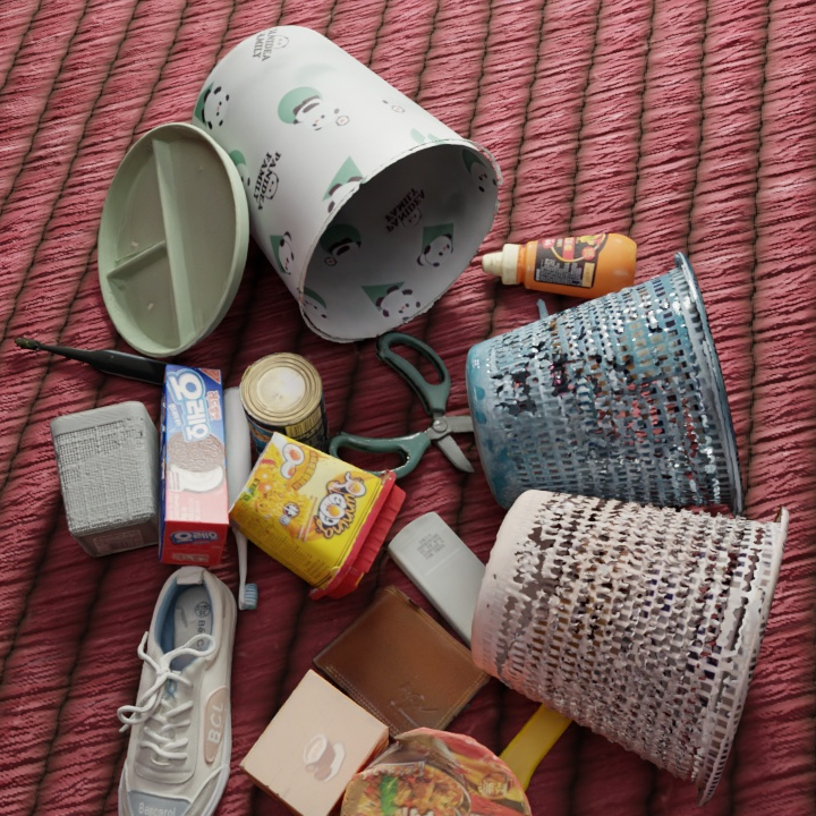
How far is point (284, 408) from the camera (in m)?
0.926
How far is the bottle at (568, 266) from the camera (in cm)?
104.3
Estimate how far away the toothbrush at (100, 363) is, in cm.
105.8
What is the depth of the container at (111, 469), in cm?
96.3
